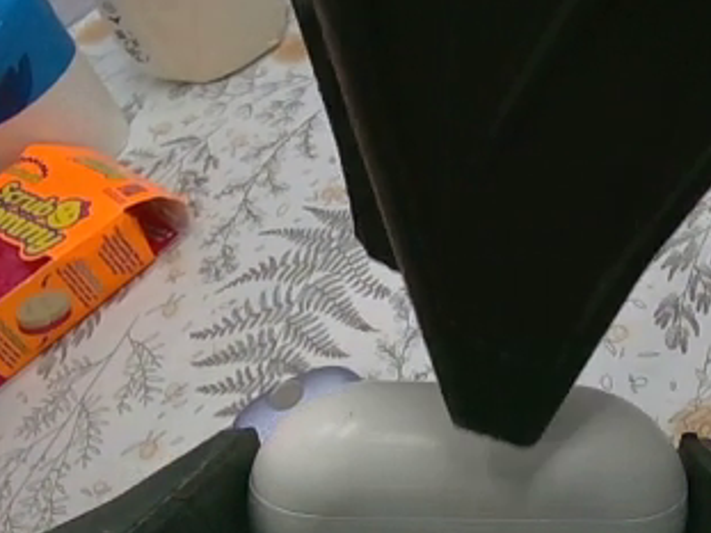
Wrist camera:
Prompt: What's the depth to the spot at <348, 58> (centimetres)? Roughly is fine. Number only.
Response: 9

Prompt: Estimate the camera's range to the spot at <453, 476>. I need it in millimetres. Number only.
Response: 123

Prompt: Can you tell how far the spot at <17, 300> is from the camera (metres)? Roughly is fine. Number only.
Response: 0.48

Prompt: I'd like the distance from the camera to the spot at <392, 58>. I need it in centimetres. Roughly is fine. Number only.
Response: 9

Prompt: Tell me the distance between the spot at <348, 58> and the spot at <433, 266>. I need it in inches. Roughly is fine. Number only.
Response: 1

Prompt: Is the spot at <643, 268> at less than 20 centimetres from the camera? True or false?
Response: true

